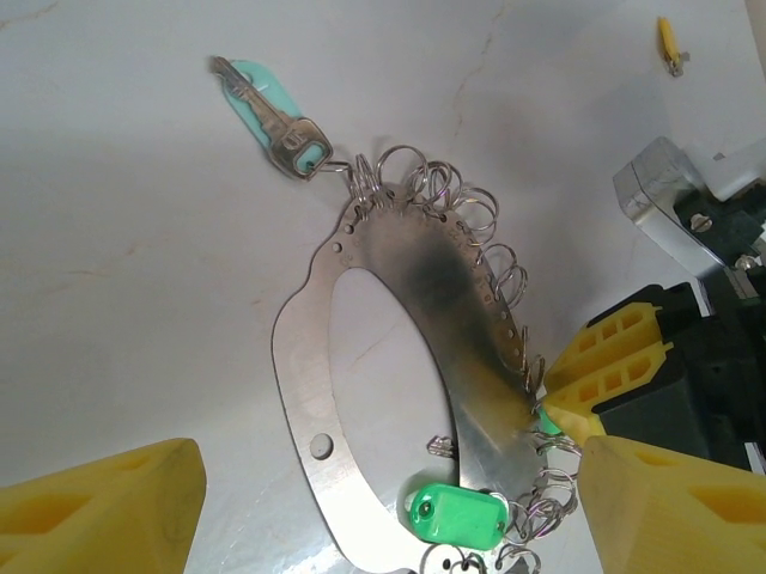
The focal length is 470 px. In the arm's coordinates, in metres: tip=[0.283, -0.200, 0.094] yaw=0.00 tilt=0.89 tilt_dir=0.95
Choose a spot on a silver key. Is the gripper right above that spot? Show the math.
Silver key: pixel (293, 136)
Going straight down, the gripper lands at: (254, 437)
Offset right in the image ≈ 0.007 m
Offset up in the image ≈ 0.110 m
Image right, in the arm's axes = (cos(yaw), sin(yaw)) = (cos(0.00), sin(0.00)) = (1.000, 0.000)
Image up, in the arm's axes = (-sin(yaw), cos(yaw)) = (0.000, 1.000)
Move = offset right × image right + offset up × image up = 0.007 × (1.000, 0.000) + 0.110 × (0.000, 1.000) = (0.007, 0.110) m
New position = tip + move = (0.283, -0.200) + (0.007, 0.110) = (0.290, -0.090) m
Length of the move = √(0.007² + 0.110²) = 0.110 m
Lined up (within 0.02 m)? 0.110 ≥ 0.02, so no
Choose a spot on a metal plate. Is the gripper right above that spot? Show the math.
Metal plate: pixel (421, 256)
Going straight down, the gripper lands at: (254, 437)
Offset right in the image ≈ 0.070 m
Offset up in the image ≈ 0.073 m
Image right, in the arm's axes = (cos(yaw), sin(yaw)) = (cos(0.00), sin(0.00)) = (1.000, 0.000)
Image up, in the arm's axes = (-sin(yaw), cos(yaw)) = (0.000, 1.000)
Move = offset right × image right + offset up × image up = 0.070 × (1.000, 0.000) + 0.073 × (0.000, 1.000) = (0.070, 0.073) m
New position = tip + move = (0.283, -0.200) + (0.070, 0.073) = (0.353, -0.127) m
Length of the move = √(0.070² + 0.073²) = 0.101 m
Lined up (within 0.02 m)? 0.101 ≥ 0.02, so no
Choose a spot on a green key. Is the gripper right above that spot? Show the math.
Green key: pixel (448, 514)
Going straight down, the gripper lands at: (254, 437)
Offset right in the image ≈ 0.079 m
Offset up in the image ≈ -0.034 m
Image right, in the arm's axes = (cos(yaw), sin(yaw)) = (cos(0.00), sin(0.00)) = (1.000, 0.000)
Image up, in the arm's axes = (-sin(yaw), cos(yaw)) = (0.000, 1.000)
Move = offset right × image right + offset up × image up = 0.079 × (1.000, 0.000) + (-0.034) × (0.000, 1.000) = (0.079, -0.034) m
New position = tip + move = (0.283, -0.200) + (0.079, -0.034) = (0.362, -0.234) m
Length of the move = √(0.079² + (-0.034)²) = 0.086 m
Lined up (within 0.02 m)? 0.086 ≥ 0.02, so no
